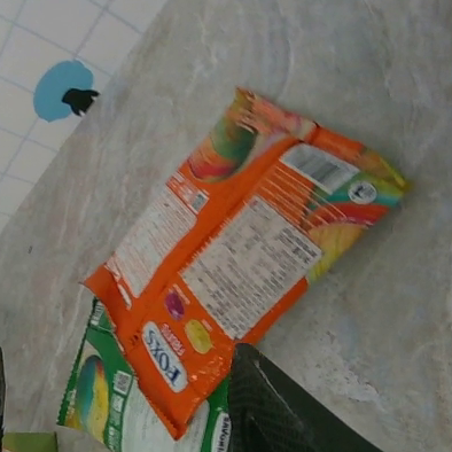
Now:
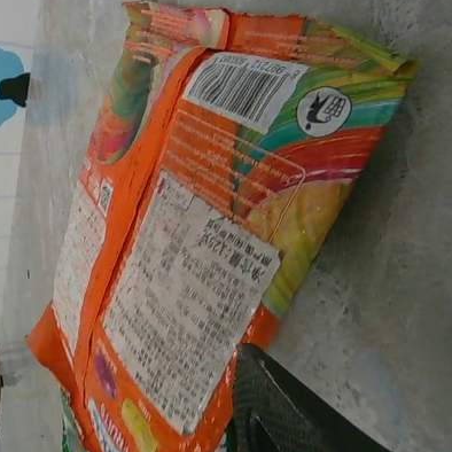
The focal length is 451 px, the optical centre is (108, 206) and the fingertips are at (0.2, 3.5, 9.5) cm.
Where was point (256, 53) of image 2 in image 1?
[329, 152]
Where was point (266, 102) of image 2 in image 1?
[334, 179]
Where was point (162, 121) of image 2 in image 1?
[262, 169]
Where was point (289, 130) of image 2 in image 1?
[343, 196]
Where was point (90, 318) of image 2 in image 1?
[166, 272]
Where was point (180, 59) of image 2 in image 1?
[281, 139]
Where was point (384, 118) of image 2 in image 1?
[391, 204]
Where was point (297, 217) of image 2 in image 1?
[336, 238]
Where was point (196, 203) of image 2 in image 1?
[277, 217]
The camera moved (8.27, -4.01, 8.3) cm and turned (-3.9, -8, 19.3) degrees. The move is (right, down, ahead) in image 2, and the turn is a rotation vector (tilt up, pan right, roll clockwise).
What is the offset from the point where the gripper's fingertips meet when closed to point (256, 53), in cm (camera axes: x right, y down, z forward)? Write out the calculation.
In image 1: (329, 152)
Lens distortion: small
Without the rotation = (329, 152) rotated by (3.9, 8, -19.3) degrees = (377, 27)
Disparity in x = 377 − 256 = 121 px
Pixels from centre = 377 − 108 = 269 px
Depth = (focal length × move right − pixels from centre × move ahead) / disparity = (451 × 8.27 − 269 × 8.3) / 121 = (3729.77 − 2232.7) / 121 = 1497.07 / 121 = 12.4 cm
Right of the camera = (x − centre x) × depth / focal length = (256 − 108) × 12.4 / 451 = 4.1 cm
Down from the camera = (y − centre y) × depth / focal length = (53 − 206) × 12.4 / 451 = -4.2 cm
From the fingertips = (right, down, depth) − fingertips = (4.1, -4.2, 12.4) − (0.2, 3.5, 9.5) = (3.9, -7.7, 2.9) cm
Would closing now pinch that exact spot? no
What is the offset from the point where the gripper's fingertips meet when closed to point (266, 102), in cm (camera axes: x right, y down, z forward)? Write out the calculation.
In image 1: (334, 179)
Lens distortion: small
Without the rotation = (334, 179) rotated by (3.9, 8, -19.3) degrees = (392, 53)
Disparity in x = 392 − 266 = 126 px
Pixels from centre = 392 − 108 = 284 px
Depth = (focal length × move right − pixels from centre × move ahead) / disparity = (451 × 8.27 − 284 × 8.3) / 126 = (3729.77 − 2357.2) / 126 = 1372.57 / 126 = 10.9 cm
Right of the camera = (x − centre x) × depth / focal length = (266 − 108) × 10.9 / 451 = 3.8 cm
Down from the camera = (y − centre y) × depth / focal length = (102 − 206) × 10.9 / 451 = -2.5 cm
From the fingertips = (right, down, depth) − fingertips = (3.8, -2.5, 10.9) − (0.2, 3.5, 9.5) = (3.6, -6.0, 1.4) cm
Would closing now pinch that exact spot? no
